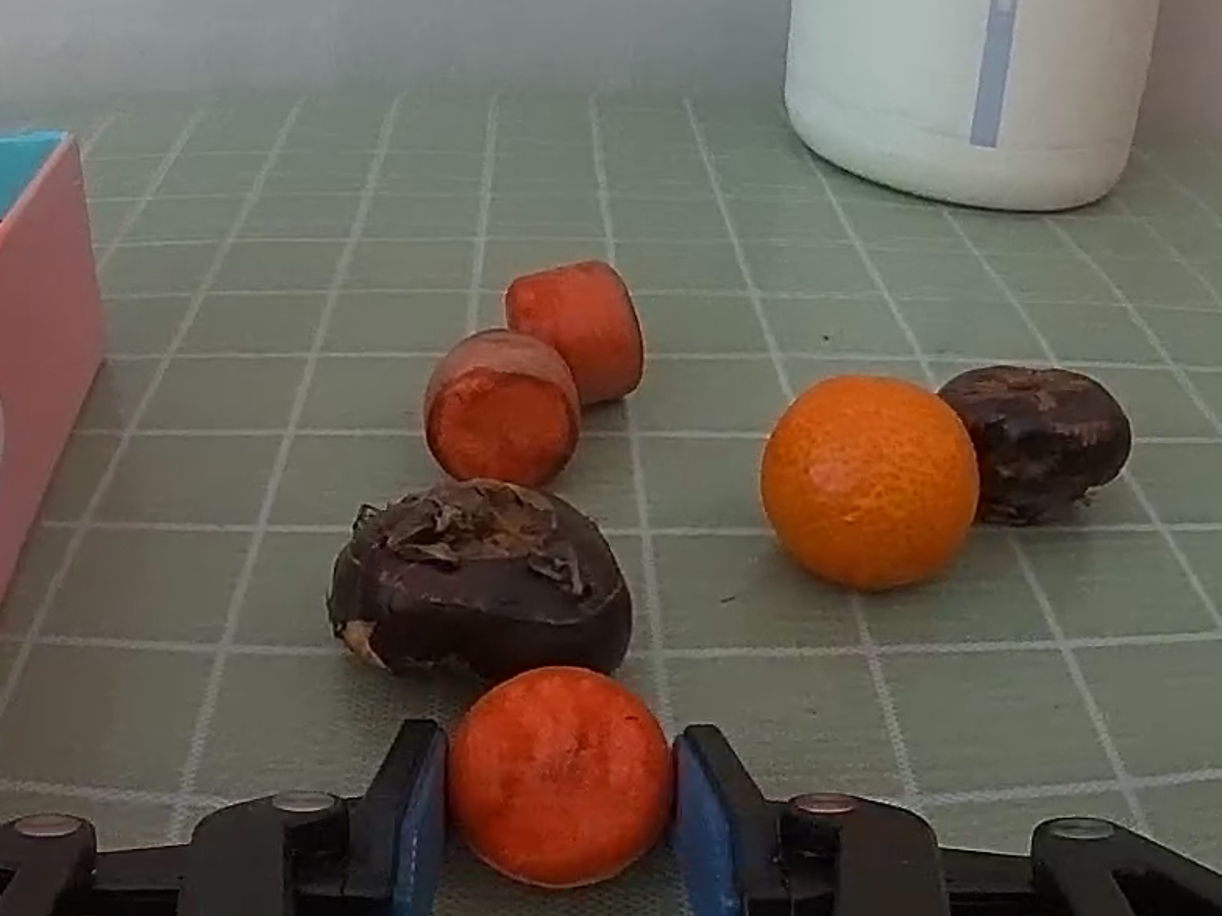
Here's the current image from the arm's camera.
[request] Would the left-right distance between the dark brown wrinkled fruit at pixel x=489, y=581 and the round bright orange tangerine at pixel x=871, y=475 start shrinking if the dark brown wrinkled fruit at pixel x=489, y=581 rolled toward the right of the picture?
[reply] yes
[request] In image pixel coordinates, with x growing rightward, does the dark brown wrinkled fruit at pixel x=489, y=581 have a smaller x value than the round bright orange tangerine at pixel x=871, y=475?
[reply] yes
